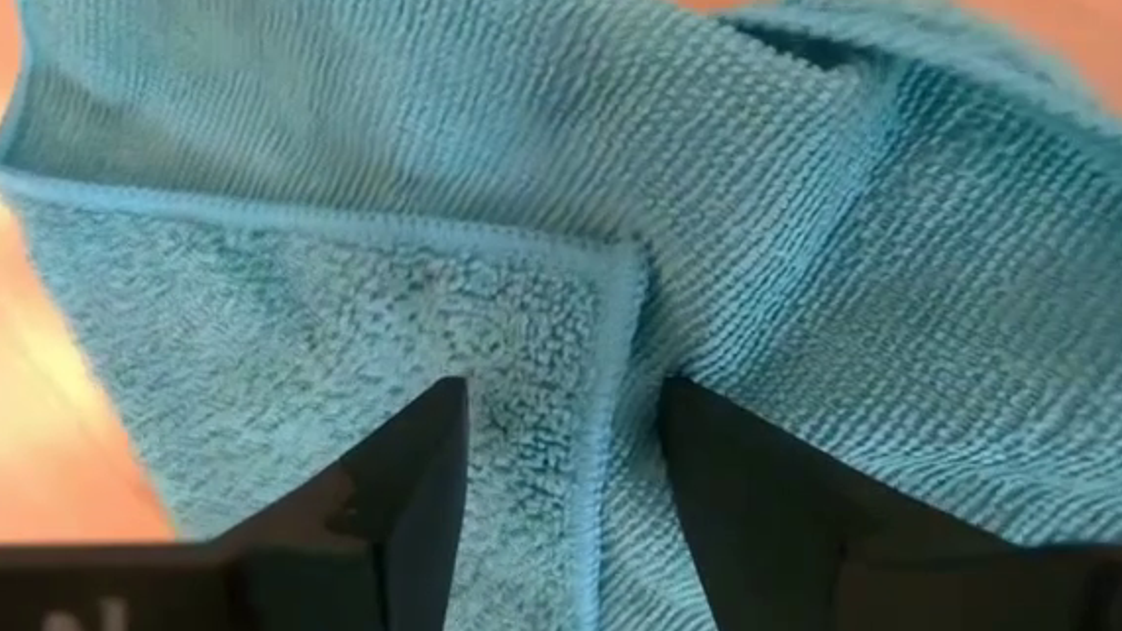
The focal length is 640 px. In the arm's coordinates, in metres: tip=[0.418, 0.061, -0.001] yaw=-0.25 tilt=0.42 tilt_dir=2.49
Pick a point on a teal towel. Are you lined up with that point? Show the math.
Teal towel: pixel (867, 181)
Going straight down, the gripper lands at: (580, 406)
Gap right in the image ~ 0.041 m
Gap up in the image ~ 0.038 m
Image right, in the arm's axes = (cos(yaw), sin(yaw)) = (cos(-0.25), sin(-0.25)) = (0.969, -0.247)
Image up, in the arm's axes = (-sin(yaw), cos(yaw)) = (0.247, 0.969)
Move = gap right * image right + gap up * image up = 0.041 * (0.969, -0.247) + 0.038 * (0.247, 0.969) = (0.049, 0.027) m
Goal = tip + move = (0.418, 0.061) + (0.049, 0.027) = (0.467, 0.088) m
Distance to move = sqrt(0.049**2 + 0.027**2) = 0.056 m
Lined up (within 0.02 m)? 0.056 >= 0.02, so no
